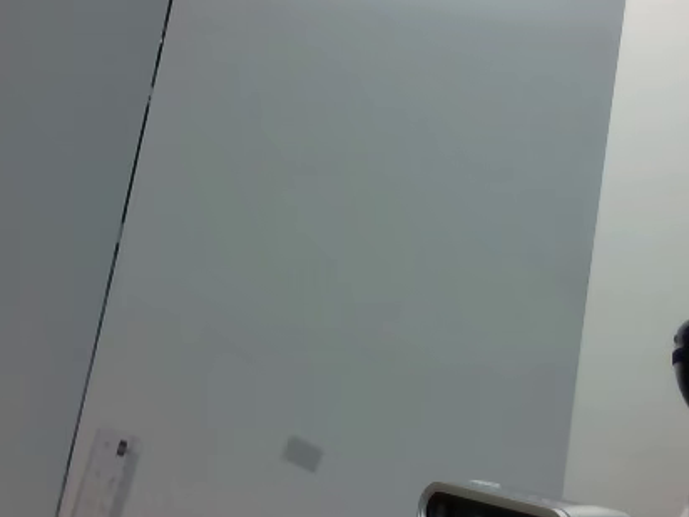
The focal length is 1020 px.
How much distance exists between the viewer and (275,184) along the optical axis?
0.878 metres

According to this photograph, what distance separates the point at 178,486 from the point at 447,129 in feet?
1.219

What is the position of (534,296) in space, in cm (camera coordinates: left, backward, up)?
(-15.0, -82.1, -3.0)

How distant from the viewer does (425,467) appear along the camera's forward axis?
806mm

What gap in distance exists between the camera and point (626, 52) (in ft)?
9.687

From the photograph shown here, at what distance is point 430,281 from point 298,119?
186 millimetres

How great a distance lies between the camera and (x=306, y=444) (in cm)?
82.5

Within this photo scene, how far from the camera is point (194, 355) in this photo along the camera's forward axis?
33.71 inches

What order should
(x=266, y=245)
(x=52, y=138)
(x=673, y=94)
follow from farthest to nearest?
(x=673, y=94), (x=266, y=245), (x=52, y=138)

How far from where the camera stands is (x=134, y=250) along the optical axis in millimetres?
884

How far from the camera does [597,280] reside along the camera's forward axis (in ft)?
9.186

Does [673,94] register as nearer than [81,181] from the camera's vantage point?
No

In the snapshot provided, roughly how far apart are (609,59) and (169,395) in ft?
1.502

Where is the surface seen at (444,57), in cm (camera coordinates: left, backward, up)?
(-8.5, -87.8, 17.2)

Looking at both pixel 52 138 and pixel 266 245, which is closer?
pixel 52 138

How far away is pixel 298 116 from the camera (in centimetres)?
88.9

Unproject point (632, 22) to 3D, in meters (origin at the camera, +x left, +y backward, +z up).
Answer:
(-0.816, -2.971, 0.672)

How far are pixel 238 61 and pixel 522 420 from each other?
397 millimetres

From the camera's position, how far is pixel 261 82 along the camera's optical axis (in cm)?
90.2

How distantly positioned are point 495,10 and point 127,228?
369 mm

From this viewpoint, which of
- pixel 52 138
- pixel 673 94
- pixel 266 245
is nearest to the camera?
pixel 52 138

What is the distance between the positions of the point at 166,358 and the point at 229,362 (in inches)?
2.21

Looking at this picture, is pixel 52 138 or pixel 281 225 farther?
pixel 281 225
